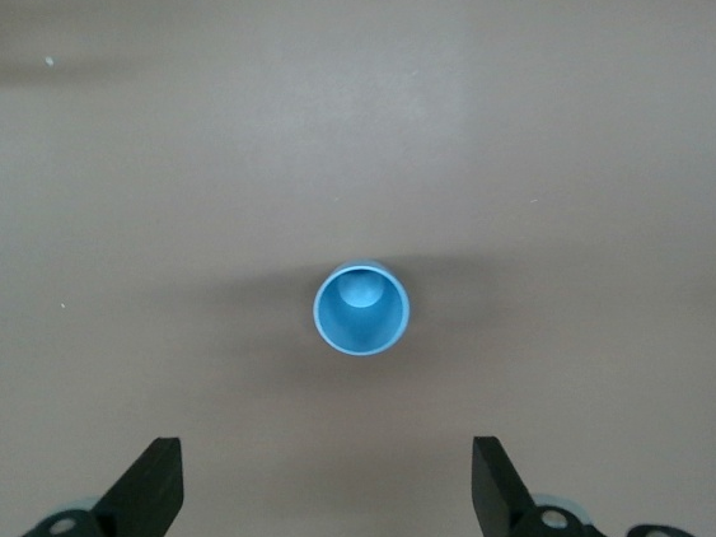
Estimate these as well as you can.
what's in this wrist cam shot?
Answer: A blue cup seen from above on a plain greyish surface, with two black gripper fingers at the bottom edge.
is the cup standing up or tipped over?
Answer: standing upright
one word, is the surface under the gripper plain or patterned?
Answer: Plain
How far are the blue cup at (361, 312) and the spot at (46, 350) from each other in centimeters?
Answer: About 35cm
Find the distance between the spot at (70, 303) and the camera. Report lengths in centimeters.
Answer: About 53cm
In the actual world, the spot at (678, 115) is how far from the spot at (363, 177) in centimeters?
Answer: About 32cm
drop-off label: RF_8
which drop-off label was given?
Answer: The drop-off label is RF_8.
